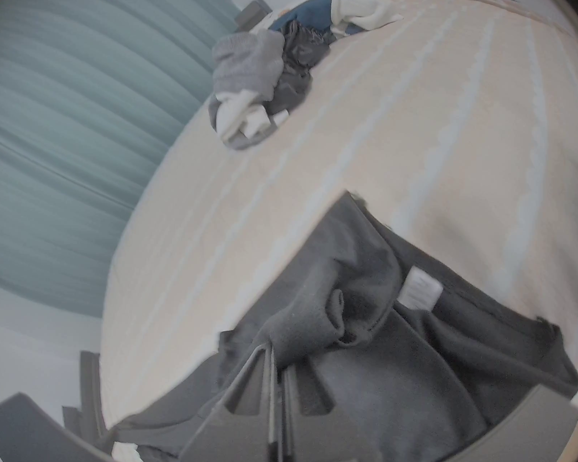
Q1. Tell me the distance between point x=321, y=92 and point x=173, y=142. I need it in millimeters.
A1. ~1389 mm

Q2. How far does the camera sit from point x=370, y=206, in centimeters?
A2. ~14.3 cm

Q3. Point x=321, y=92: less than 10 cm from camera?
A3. Nope

